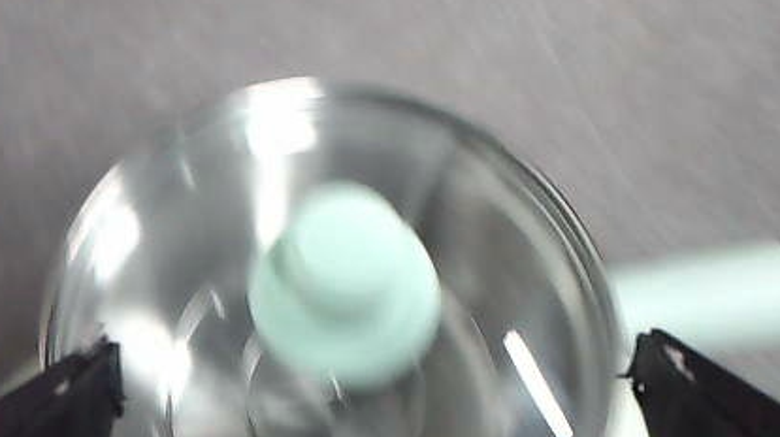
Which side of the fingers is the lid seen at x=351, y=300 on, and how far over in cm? Left by 0.8 centimetres.
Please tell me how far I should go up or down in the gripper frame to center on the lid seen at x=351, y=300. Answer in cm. Down by 3.3 centimetres.
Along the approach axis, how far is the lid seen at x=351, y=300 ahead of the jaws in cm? 7.4 centimetres.
